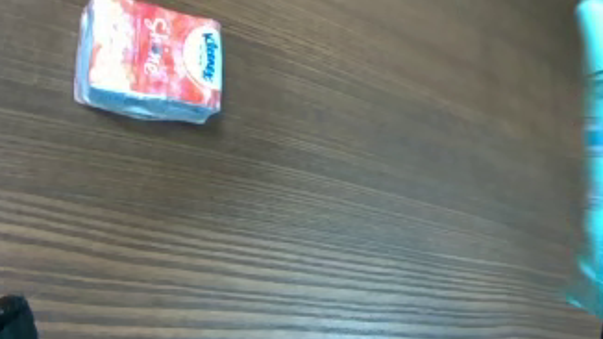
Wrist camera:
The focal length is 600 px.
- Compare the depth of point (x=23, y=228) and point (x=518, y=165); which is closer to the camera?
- Point (x=23, y=228).
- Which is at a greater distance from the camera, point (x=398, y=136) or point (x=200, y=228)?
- Point (x=398, y=136).
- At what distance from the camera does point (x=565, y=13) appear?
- Approximately 0.662m.
